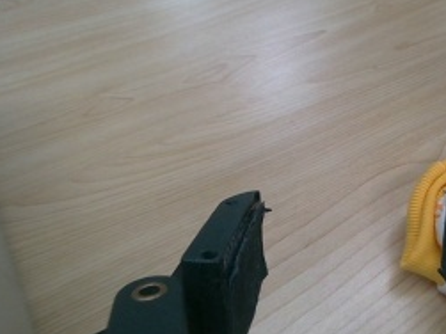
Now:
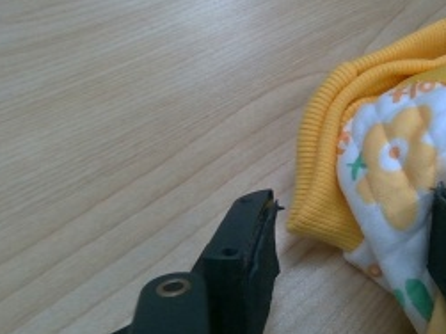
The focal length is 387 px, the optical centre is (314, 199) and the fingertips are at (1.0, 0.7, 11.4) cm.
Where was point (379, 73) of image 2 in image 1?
out of view
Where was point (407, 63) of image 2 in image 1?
out of view
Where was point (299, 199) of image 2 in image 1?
[410, 248]
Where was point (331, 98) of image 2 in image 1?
[430, 184]
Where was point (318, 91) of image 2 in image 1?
[422, 180]
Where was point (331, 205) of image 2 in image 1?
[430, 251]
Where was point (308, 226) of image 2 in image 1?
[416, 266]
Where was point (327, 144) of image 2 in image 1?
[428, 212]
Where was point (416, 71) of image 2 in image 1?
out of view
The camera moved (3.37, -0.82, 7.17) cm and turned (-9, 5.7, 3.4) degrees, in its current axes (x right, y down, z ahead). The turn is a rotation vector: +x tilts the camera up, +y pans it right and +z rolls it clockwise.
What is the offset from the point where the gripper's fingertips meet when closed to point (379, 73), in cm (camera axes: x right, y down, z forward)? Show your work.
In image 1: out of view, so can't triangulate
Depth by eye ≈ 12.7 cm
Right of the camera = (x - centre x) * depth / focal length = (379 - 314) * 12.7 / 387 = 2.1 cm
Down from the camera = (y - centre y) * depth / focal length = (73 - 199) * 12.7 / 387 = -4.1 cm
Offset = (right, down, depth) - fingertips = (2.1, -4.1, 12.7) - (1.0, 0.7, 11.4) = (1.1, -4.8, 1.3) cm
If I closed now, would that point be between the fingertips? no
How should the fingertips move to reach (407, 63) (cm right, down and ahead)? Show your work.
In image 1: out of view, so can't triangulate
Depth by eye ≈ 12.9 cm
Right of the camera = (x - centre x) * depth / focal length = (407 - 314) * 12.9 / 387 = 3.1 cm
Down from the camera = (y - centre y) * depth / focal length = (63 - 199) * 12.9 / 387 = -4.5 cm
Offset = (right, down, depth) - fingertips = (3.1, -4.5, 12.9) - (1.0, 0.7, 11.4) = (2.1, -5.2, 1.5) cm
If I closed now, would that point be between the fingertips? no
